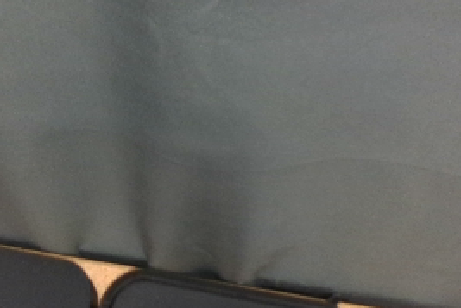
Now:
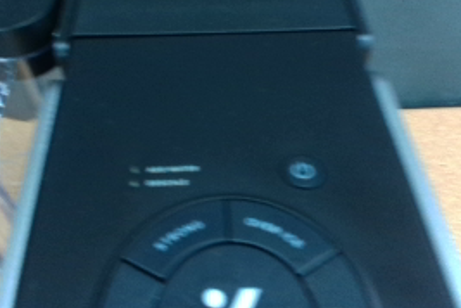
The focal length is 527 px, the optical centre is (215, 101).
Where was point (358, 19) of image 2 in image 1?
out of view
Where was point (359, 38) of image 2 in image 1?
out of view
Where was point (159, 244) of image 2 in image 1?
out of view
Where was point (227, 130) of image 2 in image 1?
out of view
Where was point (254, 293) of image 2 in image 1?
out of view
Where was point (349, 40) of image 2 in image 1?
out of view
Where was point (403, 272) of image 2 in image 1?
out of view
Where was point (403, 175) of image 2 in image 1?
out of view
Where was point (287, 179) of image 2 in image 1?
out of view
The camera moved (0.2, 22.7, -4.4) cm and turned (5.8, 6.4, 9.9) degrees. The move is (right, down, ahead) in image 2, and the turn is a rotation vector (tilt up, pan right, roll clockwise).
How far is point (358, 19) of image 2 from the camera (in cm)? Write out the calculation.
In image 1: out of view, so can't triangulate
Depth by eye ≈ 20.6 cm
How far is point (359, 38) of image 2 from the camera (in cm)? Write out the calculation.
In image 1: out of view, so can't triangulate
Depth by eye ≈ 19.8 cm
